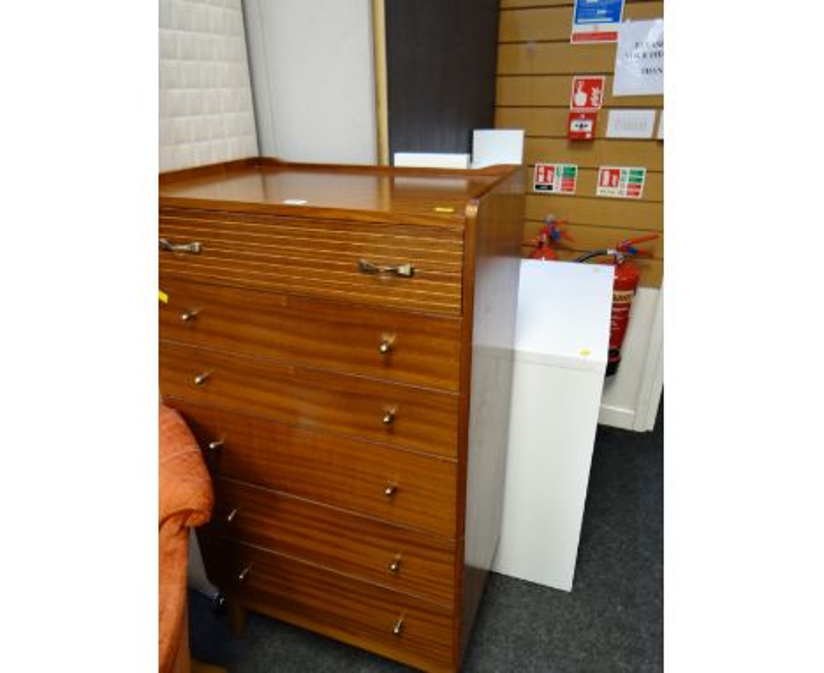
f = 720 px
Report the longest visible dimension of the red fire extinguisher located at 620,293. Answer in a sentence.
Measured end to end, the red fire extinguisher located at 620,293 is approximately 0.5 m.
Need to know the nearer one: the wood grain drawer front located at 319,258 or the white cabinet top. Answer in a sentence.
Comparing how far the wood grain drawer front located at 319,258 and the white cabinet top are from the camera, the nearer is the wood grain drawer front.
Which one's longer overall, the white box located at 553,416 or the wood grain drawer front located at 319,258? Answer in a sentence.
Comparing the white box located at 553,416 with the wood grain drawer front located at 319,258 by longest dimension, the larger is the white box.
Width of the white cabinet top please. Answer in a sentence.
To fit around the white cabinet top, the fingers should spread 0.3 m.
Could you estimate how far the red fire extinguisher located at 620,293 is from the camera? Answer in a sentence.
The red fire extinguisher located at 620,293 appears at a camera distance of 2.6 m.
